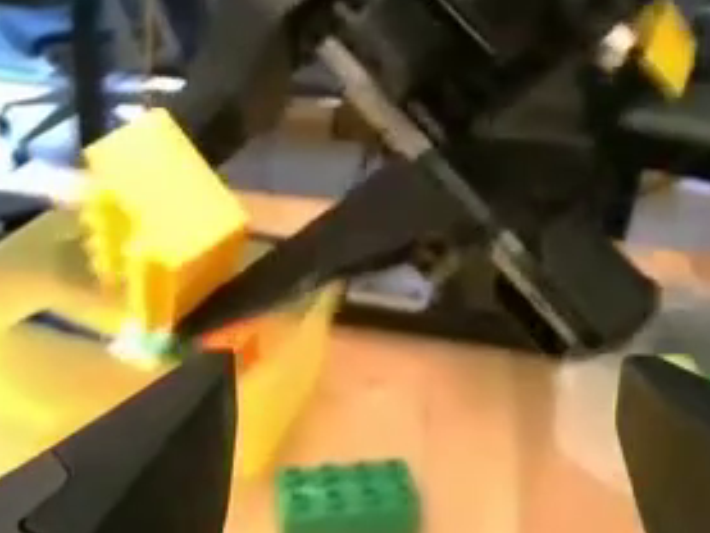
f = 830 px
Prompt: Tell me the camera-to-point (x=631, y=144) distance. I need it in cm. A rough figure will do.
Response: 77 centimeters.

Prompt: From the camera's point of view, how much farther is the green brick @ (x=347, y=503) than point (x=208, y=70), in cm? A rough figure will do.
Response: 15 centimeters.

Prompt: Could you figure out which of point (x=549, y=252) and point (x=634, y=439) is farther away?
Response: Point (x=549, y=252).

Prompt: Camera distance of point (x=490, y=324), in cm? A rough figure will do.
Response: 52 centimeters.

